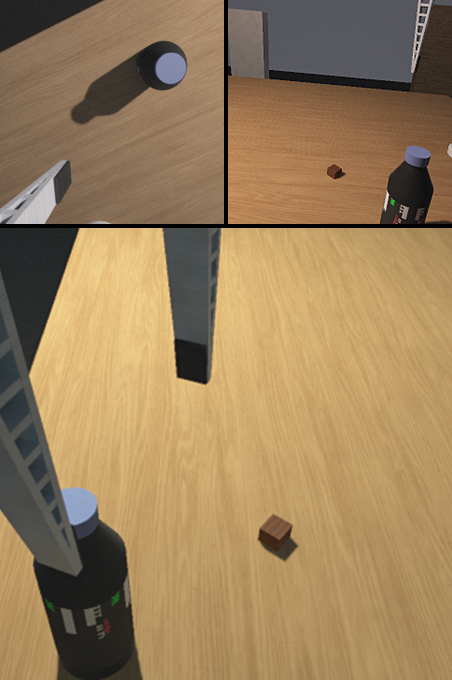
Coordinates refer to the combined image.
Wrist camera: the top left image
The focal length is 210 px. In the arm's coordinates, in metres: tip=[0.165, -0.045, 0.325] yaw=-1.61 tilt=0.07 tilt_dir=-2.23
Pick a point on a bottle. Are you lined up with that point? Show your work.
Bottle: at (163, 65)
Spot straight below the gripper: (138, 99)
Offset right in the picture ≈ 0.018 m
Offset up in the picture ≈ 0.064 m
Picture right, in the arm's axes = (cos(yaw), sin(yaw)) = (cos(-1.61), sin(-1.61)) = (-0.039, -0.999)
Picture up, in the arm's axes = (-sin(yaw), cos(yaw)) = (0.999, -0.039)
Move = offset right * picture right + offset up * picture up = 0.018 * (-0.039, -0.999) + 0.064 * (0.999, -0.039) = (0.063, -0.020) m
Goal = tip + move = (0.165, -0.045) + (0.063, -0.020) = (0.228, -0.065) m
Length of the move = sqrt(0.063^2 + (-0.020)^2) = 0.066 m
Lined up (within 0.02 m)? 0.066 >= 0.02, so no
